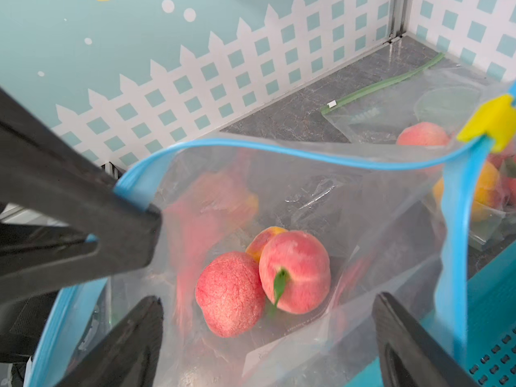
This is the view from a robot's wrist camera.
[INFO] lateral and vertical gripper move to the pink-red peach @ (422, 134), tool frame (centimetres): right 21.5, down 4.9
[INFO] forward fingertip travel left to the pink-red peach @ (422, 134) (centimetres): 29.6
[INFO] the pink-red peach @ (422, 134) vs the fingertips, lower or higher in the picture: higher
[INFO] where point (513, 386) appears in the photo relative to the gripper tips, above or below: below
